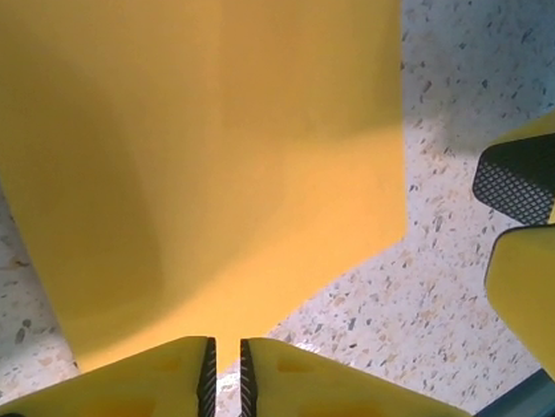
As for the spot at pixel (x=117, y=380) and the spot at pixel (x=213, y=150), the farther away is the spot at pixel (x=213, y=150).
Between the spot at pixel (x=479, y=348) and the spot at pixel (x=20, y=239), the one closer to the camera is the spot at pixel (x=20, y=239).
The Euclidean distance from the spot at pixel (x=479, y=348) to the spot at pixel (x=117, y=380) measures 0.18 m.
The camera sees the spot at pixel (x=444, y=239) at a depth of 0.17 m.
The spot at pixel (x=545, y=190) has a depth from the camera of 0.14 m.
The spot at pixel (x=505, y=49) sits 0.16 m from the camera.
